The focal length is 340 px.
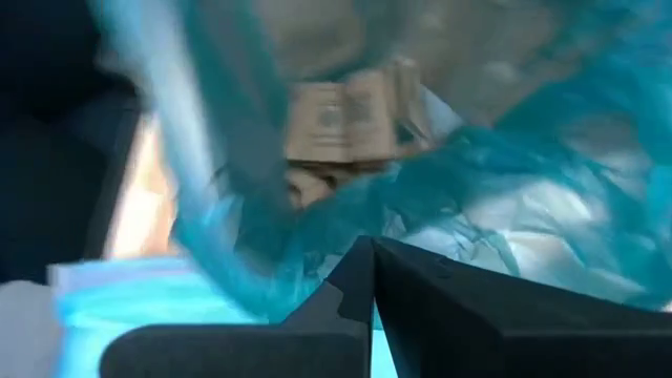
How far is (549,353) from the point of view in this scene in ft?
0.130

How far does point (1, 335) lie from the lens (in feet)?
1.065

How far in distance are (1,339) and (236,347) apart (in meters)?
0.444

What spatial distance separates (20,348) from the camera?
0.324m

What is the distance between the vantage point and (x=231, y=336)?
0.115 feet

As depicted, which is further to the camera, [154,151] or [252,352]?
[154,151]

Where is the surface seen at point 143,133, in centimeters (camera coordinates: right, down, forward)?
(-20.7, -6.1, 36.0)

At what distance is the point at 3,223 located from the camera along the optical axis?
34.4 cm

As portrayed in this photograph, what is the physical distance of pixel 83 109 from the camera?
0.377 meters

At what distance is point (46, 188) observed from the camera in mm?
355

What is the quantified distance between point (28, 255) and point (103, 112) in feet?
0.539

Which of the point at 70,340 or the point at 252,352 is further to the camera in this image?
the point at 70,340

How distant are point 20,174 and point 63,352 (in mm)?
191

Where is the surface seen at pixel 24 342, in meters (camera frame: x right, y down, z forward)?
(-0.302, 0.146, 0.325)

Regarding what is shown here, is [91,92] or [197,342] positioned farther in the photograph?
[91,92]

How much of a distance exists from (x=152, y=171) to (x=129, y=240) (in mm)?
74

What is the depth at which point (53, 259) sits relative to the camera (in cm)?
34.1

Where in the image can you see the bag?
(503, 200)
